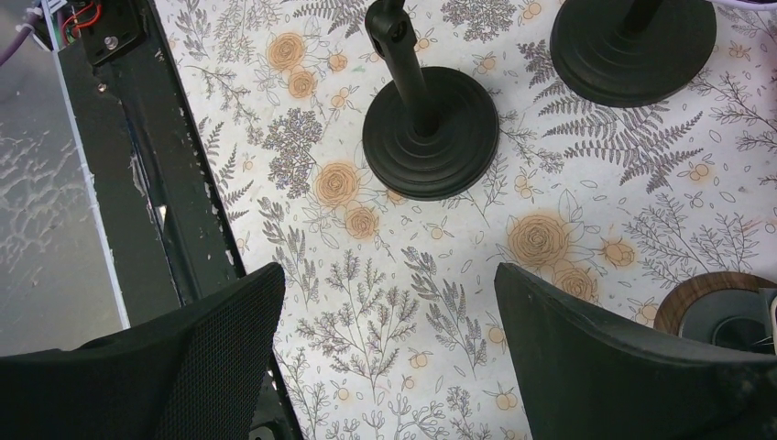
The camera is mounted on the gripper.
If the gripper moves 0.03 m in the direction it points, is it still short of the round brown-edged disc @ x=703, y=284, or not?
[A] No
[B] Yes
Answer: [B]
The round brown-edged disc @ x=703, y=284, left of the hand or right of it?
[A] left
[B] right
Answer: [B]
